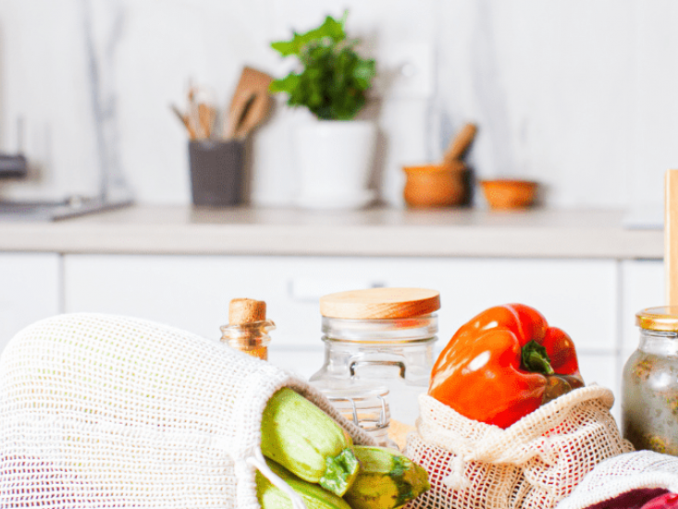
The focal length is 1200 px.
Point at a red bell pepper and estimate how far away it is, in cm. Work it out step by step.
Location: (505, 366)
Endpoints: (430, 385), (574, 348)
Apparent size = √((574 − 430)² + (385 − 348)²) = 149 px
True size ≈ 10.1 cm
Distance from the camera = focal length × true size / apparent size = 1200 × 10.1 / 149 = 81.3 cm
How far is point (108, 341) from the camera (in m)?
0.72
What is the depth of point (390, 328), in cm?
85.5
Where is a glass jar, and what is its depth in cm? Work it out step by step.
Location: (377, 353)
Endpoints: (363, 427), (390, 288)
Apparent size = √((390 − 363)² + (427 − 288)²) = 142 px
True size ≈ 10.2 cm
Distance from the camera = focal length × true size / apparent size = 1200 × 10.2 / 142 = 86.2 cm
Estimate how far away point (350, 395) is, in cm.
84.6
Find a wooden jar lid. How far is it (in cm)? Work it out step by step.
Location: (380, 304)
Endpoints: (321, 305), (440, 301)
Apparent size = √((440 − 321)² + (305 − 301)²) = 119 px
True size ≈ 8.5 cm
Distance from the camera = focal length × true size / apparent size = 1200 × 8.5 / 119 = 85.7 cm
